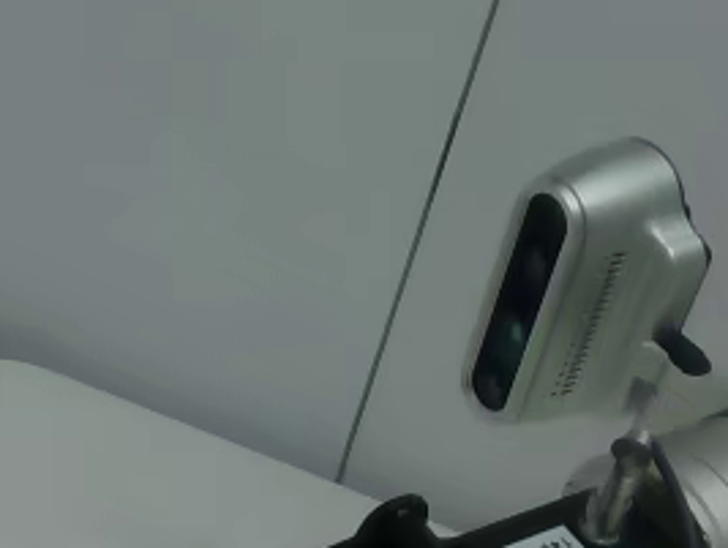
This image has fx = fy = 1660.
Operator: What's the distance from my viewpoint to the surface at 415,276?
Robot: roughly 838 mm
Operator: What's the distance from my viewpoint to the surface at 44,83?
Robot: roughly 856 mm
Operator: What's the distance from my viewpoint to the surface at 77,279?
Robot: roughly 868 mm
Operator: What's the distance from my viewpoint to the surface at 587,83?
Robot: roughly 811 mm
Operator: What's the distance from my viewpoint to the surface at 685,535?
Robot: roughly 470 mm
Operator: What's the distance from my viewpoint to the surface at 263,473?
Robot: roughly 818 mm
